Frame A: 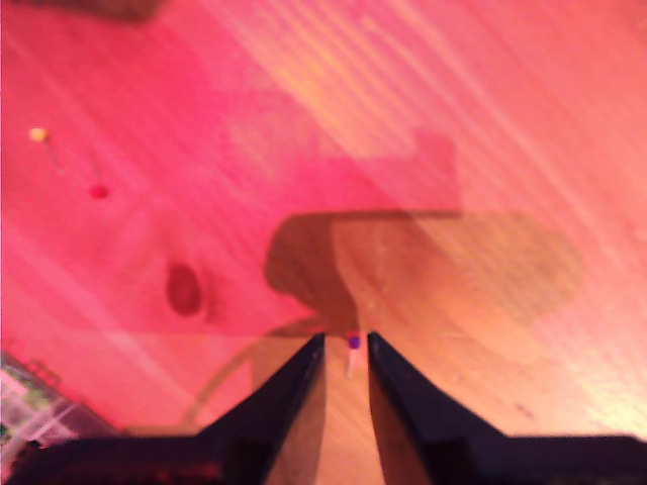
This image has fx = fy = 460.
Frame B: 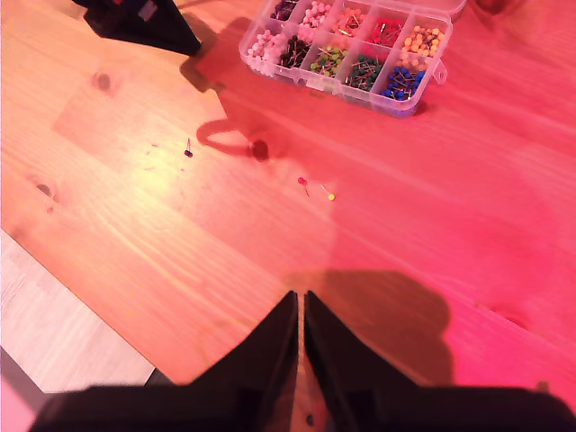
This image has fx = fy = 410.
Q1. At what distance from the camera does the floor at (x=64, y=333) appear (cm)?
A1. Around 107 centimetres.

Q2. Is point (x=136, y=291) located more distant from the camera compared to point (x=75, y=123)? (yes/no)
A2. no

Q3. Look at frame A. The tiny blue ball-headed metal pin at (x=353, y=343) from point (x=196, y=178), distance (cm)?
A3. The distance is about 7 centimetres.

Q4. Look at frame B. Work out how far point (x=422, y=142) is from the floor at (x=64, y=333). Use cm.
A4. It's about 113 centimetres.

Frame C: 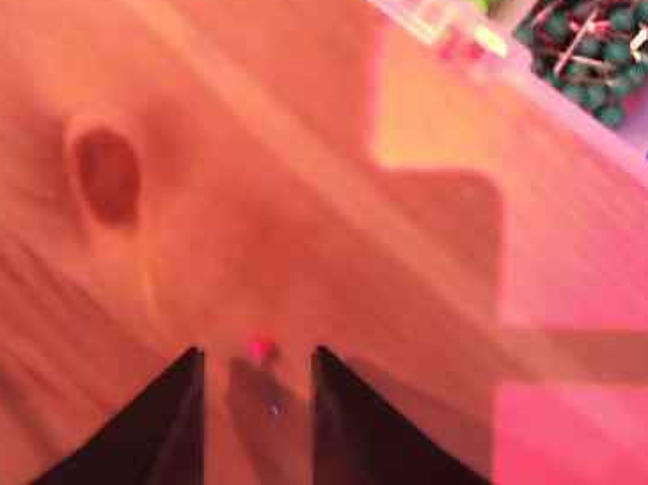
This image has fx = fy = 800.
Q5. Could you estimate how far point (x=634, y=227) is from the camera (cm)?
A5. 14 centimetres from the camera.

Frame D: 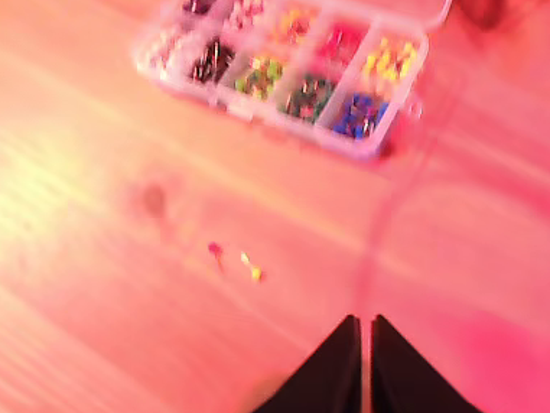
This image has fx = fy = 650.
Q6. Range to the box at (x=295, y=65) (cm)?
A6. 29 centimetres from the camera.

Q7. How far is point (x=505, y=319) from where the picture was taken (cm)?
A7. Somewhere near 24 centimetres.

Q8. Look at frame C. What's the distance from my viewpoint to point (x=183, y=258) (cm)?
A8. Maybe 13 centimetres.

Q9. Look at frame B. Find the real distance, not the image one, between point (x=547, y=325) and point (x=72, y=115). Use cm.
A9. That's roughly 36 centimetres.

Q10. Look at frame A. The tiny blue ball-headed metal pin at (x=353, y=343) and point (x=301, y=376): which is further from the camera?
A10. The tiny blue ball-headed metal pin at (x=353, y=343) is further away.

